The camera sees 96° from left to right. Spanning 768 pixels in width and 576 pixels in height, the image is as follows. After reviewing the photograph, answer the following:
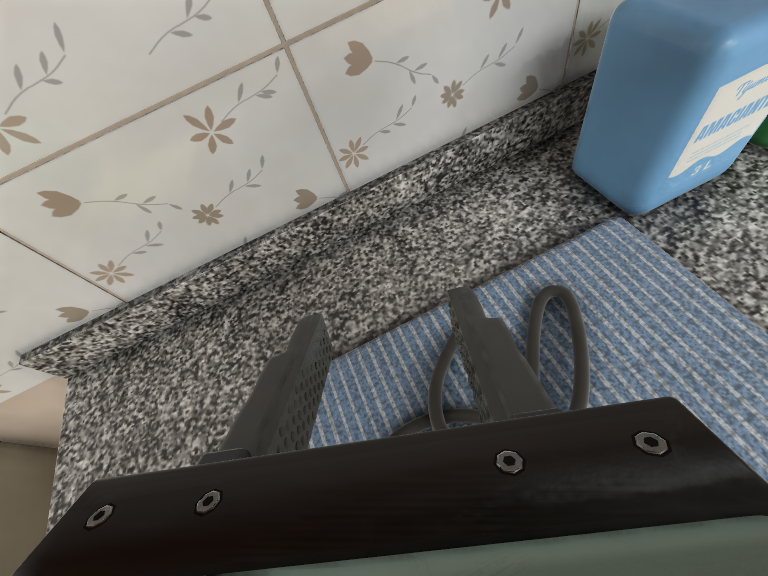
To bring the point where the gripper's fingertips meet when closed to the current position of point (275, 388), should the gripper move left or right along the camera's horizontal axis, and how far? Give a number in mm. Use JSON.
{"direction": "left", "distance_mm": 35}

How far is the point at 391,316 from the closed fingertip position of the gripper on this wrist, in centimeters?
31.9

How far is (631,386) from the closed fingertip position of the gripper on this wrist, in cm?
31.4

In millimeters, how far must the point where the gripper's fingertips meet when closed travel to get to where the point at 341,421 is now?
276

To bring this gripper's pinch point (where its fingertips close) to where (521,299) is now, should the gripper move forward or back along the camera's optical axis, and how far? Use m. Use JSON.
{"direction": "forward", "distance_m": 0.259}

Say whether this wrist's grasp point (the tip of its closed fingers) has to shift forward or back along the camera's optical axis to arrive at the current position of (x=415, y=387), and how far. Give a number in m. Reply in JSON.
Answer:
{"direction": "forward", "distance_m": 0.236}

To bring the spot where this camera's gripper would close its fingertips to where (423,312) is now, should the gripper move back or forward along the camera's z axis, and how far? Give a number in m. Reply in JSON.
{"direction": "forward", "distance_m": 0.309}

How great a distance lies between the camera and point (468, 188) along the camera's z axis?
556 millimetres

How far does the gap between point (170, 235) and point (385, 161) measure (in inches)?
12.07

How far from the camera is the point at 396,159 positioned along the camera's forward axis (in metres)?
0.505

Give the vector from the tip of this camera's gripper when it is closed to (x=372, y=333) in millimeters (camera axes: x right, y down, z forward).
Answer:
(-17, 46, 311)

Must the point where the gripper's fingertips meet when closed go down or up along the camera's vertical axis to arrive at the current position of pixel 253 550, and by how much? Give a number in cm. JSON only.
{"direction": "down", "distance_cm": 2.3}

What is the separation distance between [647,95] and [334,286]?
426 millimetres

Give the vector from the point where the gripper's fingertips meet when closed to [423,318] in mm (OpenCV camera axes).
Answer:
(47, 23, 277)

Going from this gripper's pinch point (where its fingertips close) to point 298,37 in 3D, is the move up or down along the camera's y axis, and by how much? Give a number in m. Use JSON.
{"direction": "up", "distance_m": 0.267}

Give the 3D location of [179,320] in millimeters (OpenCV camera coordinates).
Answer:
(-324, 51, 550)

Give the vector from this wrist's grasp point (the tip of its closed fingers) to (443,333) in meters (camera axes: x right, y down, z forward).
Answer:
(0.069, 0.039, 0.261)

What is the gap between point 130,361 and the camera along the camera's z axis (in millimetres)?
538

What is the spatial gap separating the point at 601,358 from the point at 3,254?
0.662 meters

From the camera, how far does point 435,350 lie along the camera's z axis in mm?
404
